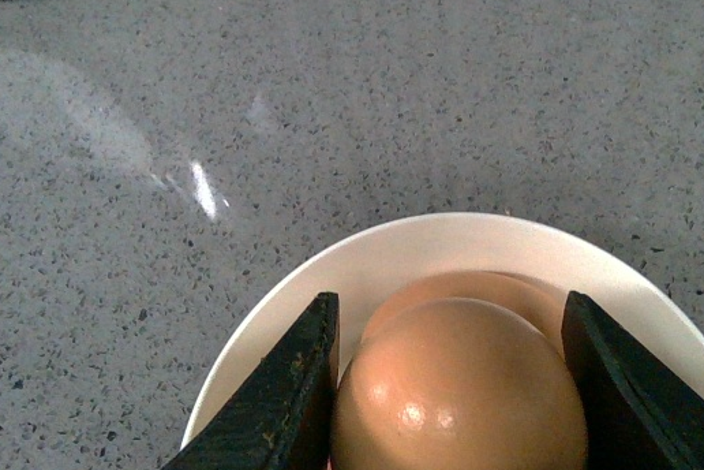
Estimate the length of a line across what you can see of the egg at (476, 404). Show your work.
Real size ≈ 3.7 cm
Endpoints: (336, 404), (580, 404)
Size in pixels = 580 − 336 = 244 px
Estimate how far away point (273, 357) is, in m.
0.079
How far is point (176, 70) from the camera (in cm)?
26.6
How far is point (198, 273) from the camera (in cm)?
19.2
